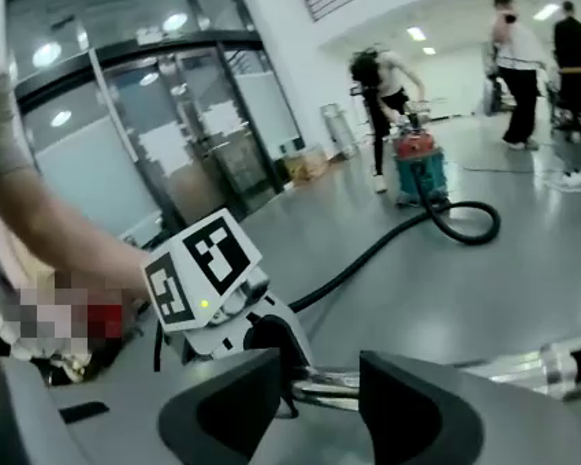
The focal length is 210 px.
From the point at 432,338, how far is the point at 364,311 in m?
0.28

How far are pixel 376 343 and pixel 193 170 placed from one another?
105.72 inches

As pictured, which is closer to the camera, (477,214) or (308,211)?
(477,214)

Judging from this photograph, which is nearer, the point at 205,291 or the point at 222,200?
the point at 205,291

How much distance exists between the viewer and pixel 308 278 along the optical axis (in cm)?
109.8

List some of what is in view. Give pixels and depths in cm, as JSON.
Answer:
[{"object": "vacuum cleaner", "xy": [419, 166], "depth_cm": 105.2}]

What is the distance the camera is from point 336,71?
4.00m

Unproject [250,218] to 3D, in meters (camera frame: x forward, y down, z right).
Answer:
(2.889, -0.203, -0.553)

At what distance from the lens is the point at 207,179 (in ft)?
8.59

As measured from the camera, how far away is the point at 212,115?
262.6 centimetres

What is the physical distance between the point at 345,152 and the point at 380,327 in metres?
3.86

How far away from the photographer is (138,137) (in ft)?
6.63

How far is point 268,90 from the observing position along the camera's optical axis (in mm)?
3258

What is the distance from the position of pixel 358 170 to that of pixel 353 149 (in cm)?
162.7

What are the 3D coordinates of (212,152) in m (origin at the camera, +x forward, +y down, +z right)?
(2.656, -1.067, -1.043)

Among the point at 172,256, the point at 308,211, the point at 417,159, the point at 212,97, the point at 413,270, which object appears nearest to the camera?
the point at 172,256

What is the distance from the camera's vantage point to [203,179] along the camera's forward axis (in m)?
2.58

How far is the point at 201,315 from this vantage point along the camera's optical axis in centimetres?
14.1
